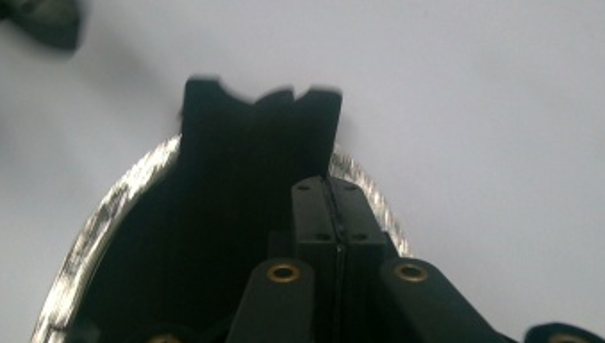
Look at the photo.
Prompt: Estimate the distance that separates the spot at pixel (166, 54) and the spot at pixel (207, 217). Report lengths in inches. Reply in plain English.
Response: A straight line from the spot at pixel (166, 54) to the spot at pixel (207, 217) would be 4.6 inches long.

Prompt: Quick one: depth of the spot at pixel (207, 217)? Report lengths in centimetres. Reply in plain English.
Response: The spot at pixel (207, 217) sits 12.2 centimetres from the camera.

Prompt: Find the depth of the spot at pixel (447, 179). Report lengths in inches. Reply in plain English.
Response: From the viewpoint of this photo, the spot at pixel (447, 179) is 6.7 inches away.

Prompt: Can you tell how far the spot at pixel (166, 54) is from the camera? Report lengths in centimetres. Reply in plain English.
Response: The depth of the spot at pixel (166, 54) is 20.2 centimetres.

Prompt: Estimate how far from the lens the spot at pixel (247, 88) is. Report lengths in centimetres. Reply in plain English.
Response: The camera sees the spot at pixel (247, 88) at a depth of 19.2 centimetres.

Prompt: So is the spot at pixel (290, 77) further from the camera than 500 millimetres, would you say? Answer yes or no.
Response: No

